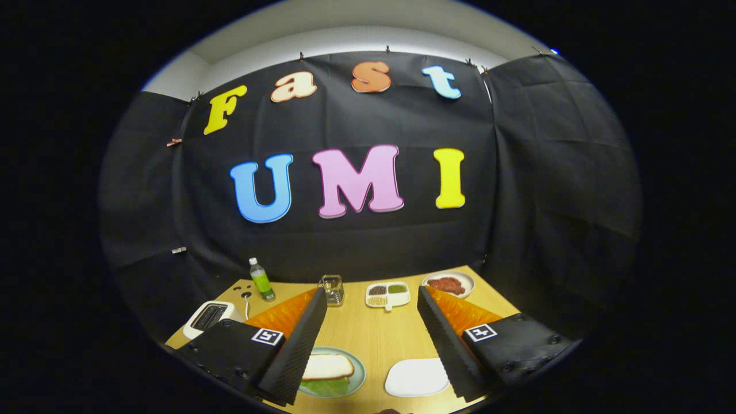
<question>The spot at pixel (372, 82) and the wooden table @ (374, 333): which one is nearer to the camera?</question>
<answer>the wooden table @ (374, 333)</answer>
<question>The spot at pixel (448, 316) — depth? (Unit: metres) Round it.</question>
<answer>0.09 metres</answer>
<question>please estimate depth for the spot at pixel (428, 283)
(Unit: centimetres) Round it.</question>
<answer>64 centimetres</answer>
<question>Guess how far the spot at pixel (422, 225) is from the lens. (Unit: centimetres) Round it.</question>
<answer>81 centimetres</answer>
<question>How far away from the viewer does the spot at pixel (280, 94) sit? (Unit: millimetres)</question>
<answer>668 millimetres</answer>
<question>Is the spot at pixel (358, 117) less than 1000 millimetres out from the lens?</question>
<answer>yes</answer>
